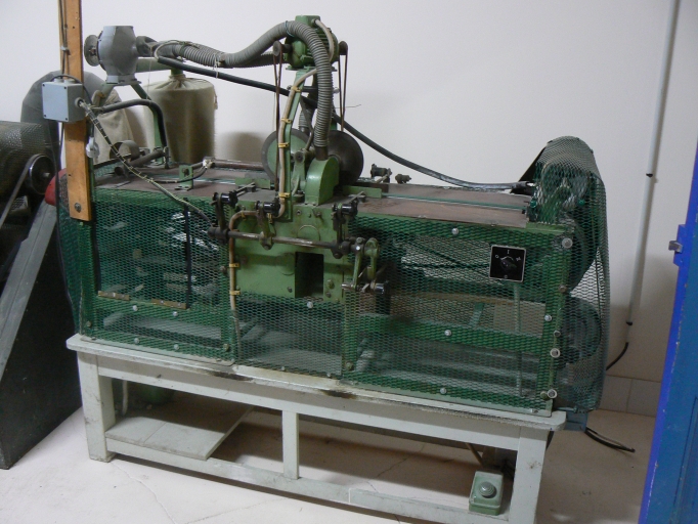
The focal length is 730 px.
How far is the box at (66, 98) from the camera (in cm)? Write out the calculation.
Edge pixels: (63, 79), (63, 122)
Real span ≈ 14.4 cm
Apparent span = 122 - 79 = 43 px
Distance = focal length * real span / apparent span = 730 * 14.4 / 43 = 244.5 cm
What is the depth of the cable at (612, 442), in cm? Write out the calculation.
Edge pixels: (584, 430), (633, 453)
Real span ≈ 23.2 cm
Apparent span = sqrt((633 - 584)^2 + (453 - 430)^2) = 54 px
Distance = focal length * real span / apparent span = 730 * 23.2 / 54 = 313.6 cm
